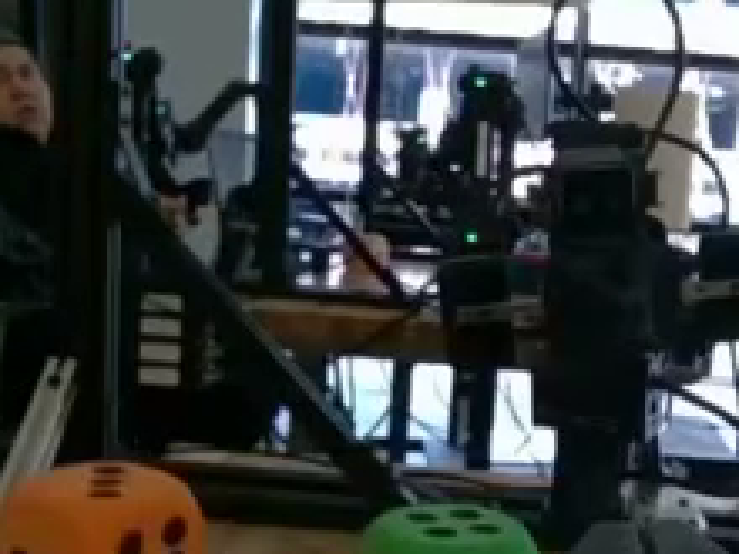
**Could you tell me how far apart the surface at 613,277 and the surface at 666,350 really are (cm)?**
6.7

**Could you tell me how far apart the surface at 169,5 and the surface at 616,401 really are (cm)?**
302.6

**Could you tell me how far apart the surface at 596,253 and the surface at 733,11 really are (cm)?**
441.2

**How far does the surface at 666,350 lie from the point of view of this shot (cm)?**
60.5

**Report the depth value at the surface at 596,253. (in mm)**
590

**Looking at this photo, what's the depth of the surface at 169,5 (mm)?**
3508

